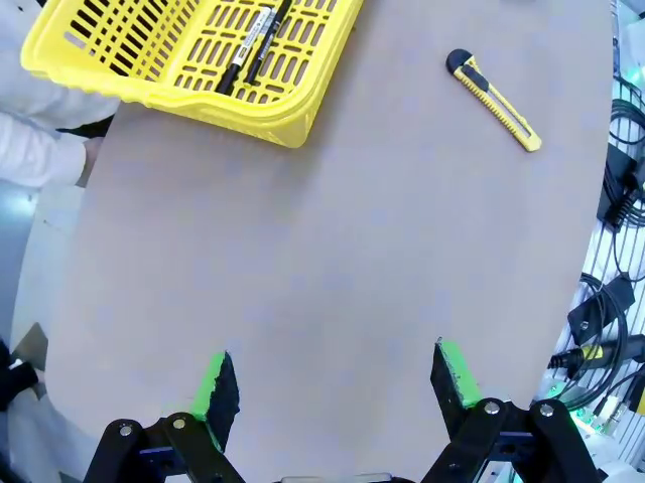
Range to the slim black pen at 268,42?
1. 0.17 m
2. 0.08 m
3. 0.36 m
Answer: 3.
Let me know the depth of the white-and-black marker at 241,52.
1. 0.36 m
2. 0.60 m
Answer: 1.
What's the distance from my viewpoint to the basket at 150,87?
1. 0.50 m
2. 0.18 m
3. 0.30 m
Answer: 2.
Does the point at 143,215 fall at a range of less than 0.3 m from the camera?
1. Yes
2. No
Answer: 2.
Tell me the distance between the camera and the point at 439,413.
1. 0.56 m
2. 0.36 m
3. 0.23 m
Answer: 2.
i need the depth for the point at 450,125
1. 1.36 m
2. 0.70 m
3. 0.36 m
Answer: 3.
